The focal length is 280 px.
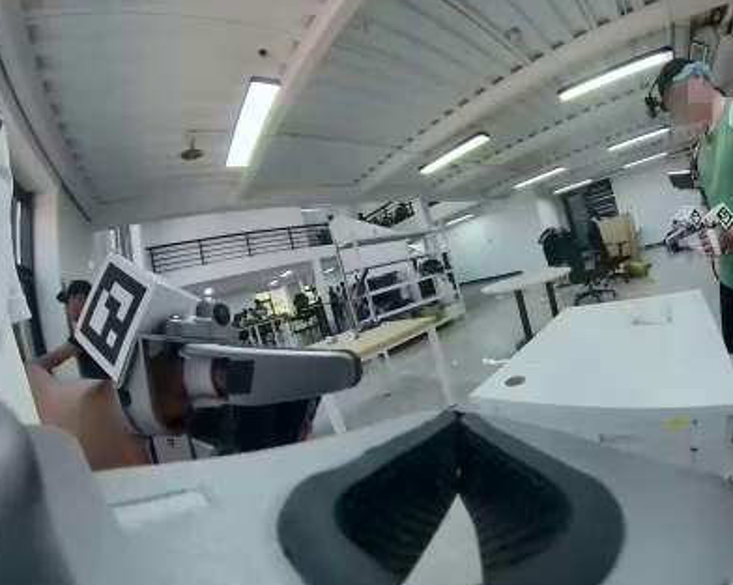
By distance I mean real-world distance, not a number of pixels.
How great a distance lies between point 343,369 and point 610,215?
636.7cm

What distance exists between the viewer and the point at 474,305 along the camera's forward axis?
5795 mm

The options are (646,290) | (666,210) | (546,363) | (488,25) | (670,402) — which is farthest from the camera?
(666,210)

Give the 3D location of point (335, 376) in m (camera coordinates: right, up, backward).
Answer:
(-0.023, -0.058, -0.200)

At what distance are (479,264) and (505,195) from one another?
1.549m

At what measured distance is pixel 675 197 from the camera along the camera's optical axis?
10.064 ft

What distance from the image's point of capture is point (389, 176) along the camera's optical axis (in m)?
4.310

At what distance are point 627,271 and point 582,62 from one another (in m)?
3.753

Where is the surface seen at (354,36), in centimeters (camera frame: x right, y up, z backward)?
(-24.4, 199.3, -182.9)

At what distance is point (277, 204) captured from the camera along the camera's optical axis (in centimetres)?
408.7

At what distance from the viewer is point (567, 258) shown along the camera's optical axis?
3781 mm

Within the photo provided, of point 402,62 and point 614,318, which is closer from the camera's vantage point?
point 614,318

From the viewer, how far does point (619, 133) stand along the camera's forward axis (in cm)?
344.1

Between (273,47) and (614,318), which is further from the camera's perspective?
(273,47)

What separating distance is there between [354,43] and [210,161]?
2157 millimetres

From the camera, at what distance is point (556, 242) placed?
3.914 meters

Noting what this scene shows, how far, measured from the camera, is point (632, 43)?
4.593ft

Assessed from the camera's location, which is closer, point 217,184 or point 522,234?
point 217,184

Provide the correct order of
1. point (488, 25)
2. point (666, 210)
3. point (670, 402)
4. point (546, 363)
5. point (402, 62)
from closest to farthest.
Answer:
point (670, 402) < point (546, 363) < point (488, 25) < point (402, 62) < point (666, 210)

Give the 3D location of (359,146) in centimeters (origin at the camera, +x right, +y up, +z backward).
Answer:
(-16.4, 188.7, -353.5)

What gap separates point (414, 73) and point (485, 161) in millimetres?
2674

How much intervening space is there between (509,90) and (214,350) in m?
3.500

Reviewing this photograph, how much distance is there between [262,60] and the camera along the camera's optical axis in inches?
76.72
